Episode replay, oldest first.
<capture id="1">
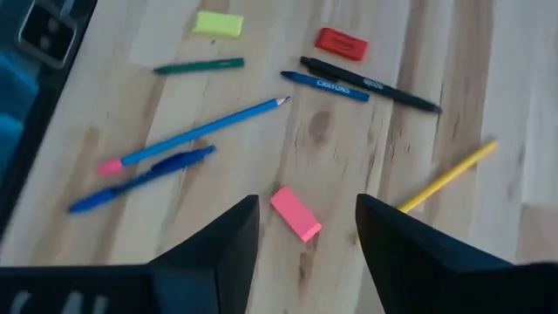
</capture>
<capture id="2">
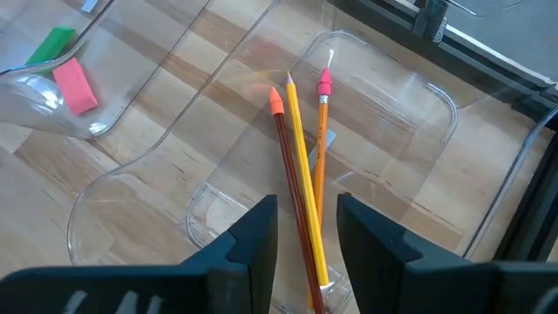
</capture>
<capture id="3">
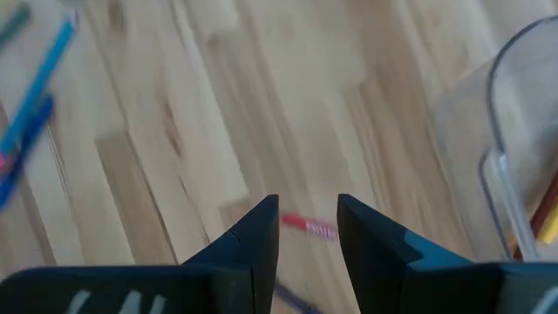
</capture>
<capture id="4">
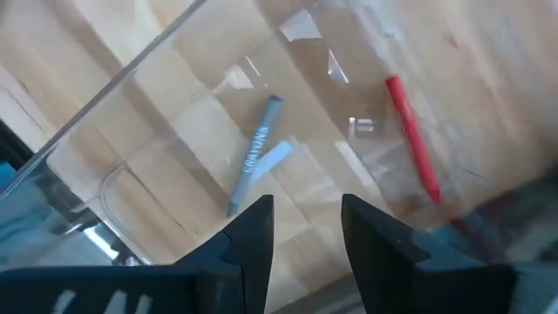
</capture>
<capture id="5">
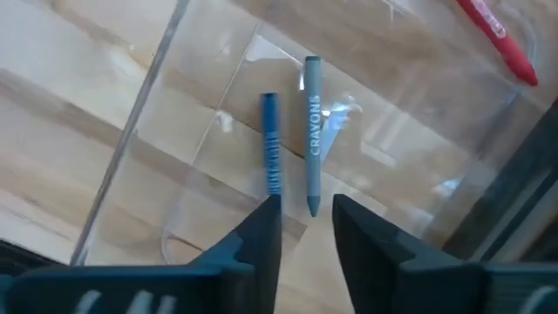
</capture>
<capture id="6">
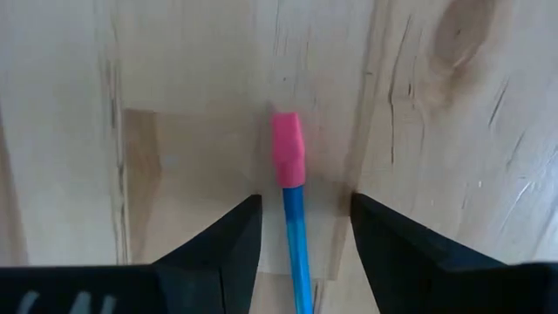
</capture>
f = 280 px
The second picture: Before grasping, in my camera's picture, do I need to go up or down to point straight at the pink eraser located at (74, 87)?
Up.

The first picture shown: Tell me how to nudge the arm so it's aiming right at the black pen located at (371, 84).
Needs 7.3 centimeters right and 2.6 centimeters up to point at the black pen located at (371, 84).

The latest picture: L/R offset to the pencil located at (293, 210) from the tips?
Estimate: 0.7 centimeters left.

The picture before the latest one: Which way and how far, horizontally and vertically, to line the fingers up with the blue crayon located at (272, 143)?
Move 1.7 centimeters left and 0.8 centimeters up to align with the blue crayon located at (272, 143).

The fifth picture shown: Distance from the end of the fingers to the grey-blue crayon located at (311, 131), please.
Around 5.9 centimeters to the grey-blue crayon located at (311, 131).

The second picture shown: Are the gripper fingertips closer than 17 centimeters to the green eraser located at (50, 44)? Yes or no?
no

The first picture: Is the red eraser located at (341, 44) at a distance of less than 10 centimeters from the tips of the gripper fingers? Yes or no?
no

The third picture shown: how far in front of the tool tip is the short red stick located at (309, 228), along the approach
11.3 centimeters from the fingertips.

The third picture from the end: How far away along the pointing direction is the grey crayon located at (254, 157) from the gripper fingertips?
8.3 centimeters.

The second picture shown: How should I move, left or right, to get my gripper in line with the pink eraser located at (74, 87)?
Left, as far as I can tell.

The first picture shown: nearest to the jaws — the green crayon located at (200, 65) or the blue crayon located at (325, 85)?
Pretty sure it's the blue crayon.

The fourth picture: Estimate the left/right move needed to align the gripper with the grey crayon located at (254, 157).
Around 3.1 centimeters left.

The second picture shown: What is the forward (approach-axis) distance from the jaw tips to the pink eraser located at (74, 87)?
That'd be 15.6 centimeters.

